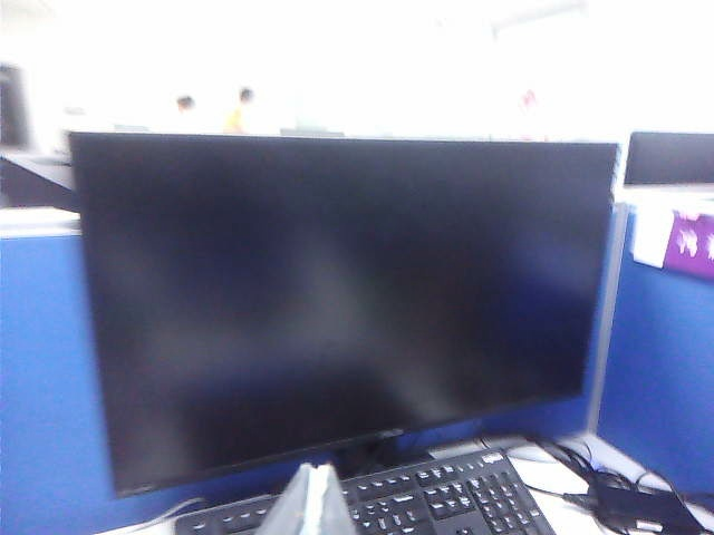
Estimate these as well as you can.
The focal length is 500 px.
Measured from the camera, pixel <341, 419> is 58.6 centimeters away.
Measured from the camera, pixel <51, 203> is 73.9 centimeters away.
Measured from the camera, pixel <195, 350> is 49.1 centimeters away.
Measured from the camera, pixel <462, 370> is 63.5 centimeters away.
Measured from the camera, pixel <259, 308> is 50.2 centimeters away.
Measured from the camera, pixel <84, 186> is 40.9 centimeters away.
